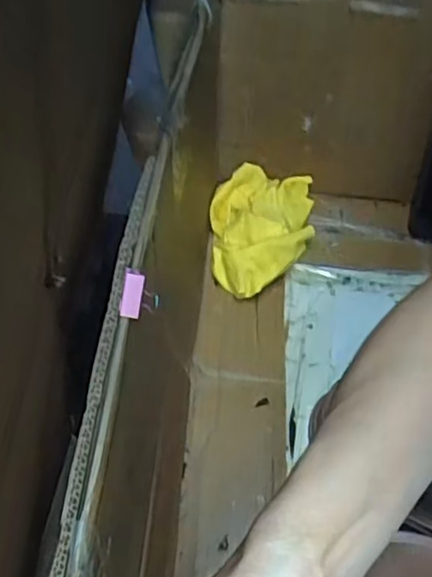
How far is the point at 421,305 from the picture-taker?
33.6 centimetres

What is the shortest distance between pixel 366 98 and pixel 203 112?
158mm

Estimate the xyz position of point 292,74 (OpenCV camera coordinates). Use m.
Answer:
(0.075, -0.200, 0.659)

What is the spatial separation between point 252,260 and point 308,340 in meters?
0.098

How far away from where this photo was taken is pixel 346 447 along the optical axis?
0.275 metres

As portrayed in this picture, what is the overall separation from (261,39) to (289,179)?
146 mm

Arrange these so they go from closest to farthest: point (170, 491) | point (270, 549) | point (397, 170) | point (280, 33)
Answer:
1. point (270, 549)
2. point (170, 491)
3. point (280, 33)
4. point (397, 170)

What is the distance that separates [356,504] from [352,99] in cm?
47.1

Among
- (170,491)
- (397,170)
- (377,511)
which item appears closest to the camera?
(377,511)

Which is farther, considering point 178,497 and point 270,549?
point 178,497

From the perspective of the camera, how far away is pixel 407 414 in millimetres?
284

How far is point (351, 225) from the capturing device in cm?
71.5

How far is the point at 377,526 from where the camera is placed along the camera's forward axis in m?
0.265

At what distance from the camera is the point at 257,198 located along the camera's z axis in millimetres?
718

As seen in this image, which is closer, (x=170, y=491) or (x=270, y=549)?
(x=270, y=549)

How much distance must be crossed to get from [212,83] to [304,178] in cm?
13.9

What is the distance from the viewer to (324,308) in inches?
26.28

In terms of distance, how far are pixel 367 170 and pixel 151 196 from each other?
339mm

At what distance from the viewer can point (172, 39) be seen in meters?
0.650

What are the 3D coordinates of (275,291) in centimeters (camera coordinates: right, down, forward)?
(6.2, 0.6, 67.3)

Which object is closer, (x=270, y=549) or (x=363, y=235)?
(x=270, y=549)

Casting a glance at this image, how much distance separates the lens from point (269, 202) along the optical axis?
0.694 m

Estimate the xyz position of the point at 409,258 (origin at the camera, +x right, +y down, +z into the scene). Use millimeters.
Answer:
(208, -30, 692)
